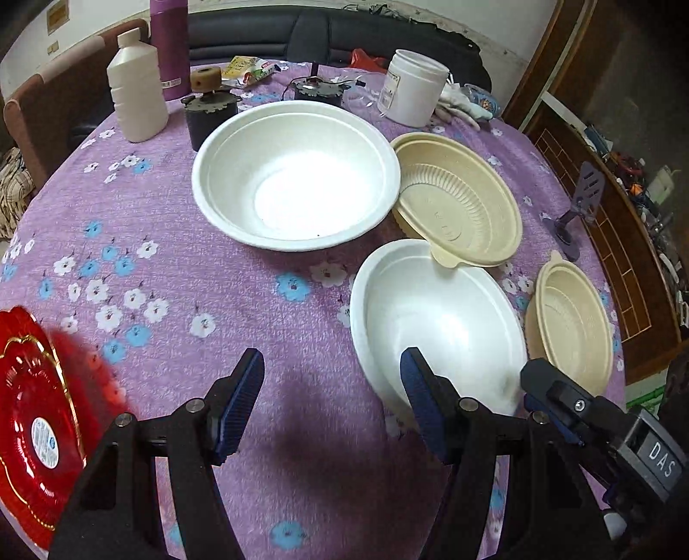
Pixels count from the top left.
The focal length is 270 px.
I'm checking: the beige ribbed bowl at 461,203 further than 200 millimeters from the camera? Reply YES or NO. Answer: YES
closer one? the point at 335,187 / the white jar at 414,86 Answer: the point at 335,187
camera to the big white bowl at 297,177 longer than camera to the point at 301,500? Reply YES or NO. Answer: YES
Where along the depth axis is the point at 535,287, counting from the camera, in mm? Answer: about 231 millimeters
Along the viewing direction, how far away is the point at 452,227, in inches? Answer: about 9 inches
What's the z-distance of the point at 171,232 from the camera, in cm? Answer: about 19 centimeters
